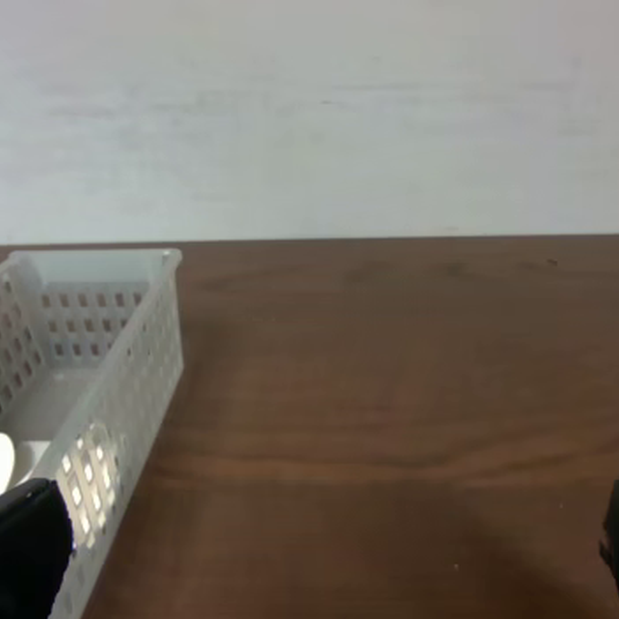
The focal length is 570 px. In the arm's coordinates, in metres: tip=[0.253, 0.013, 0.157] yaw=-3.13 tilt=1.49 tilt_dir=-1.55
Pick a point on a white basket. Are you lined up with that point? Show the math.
White basket: at (43, 362)
Spot straight below the gripper: below the picture
Error right in the picture ≈ -0.221 m
Error up in the picture ≈ 0.284 m
Picture right, in the arm's axes = (cos(yaw), sin(yaw)) = (cos(-3.13), sin(-3.13)) = (-1.000, -0.012)
Picture up, in the arm's axes = (-sin(yaw), cos(yaw)) = (0.012, -1.000)
Move = error right * picture right + error up * picture up = -0.221 * (-1.000, -0.012) + 0.284 * (0.012, -1.000) = (0.224, -0.281) m
Target = tip + move = (0.253, 0.013) + (0.224, -0.281) = (0.477, -0.268) m
Length of the move = sqrt(0.224^2 + (-0.281)^2) = 0.359 m
Lined up (within 0.02 m)? 0.359 >= 0.02, so no
